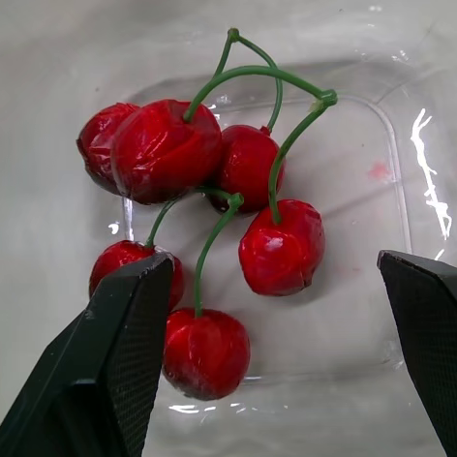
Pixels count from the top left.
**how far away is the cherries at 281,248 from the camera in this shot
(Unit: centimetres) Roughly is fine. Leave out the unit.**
11

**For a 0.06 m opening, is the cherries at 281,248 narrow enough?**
yes

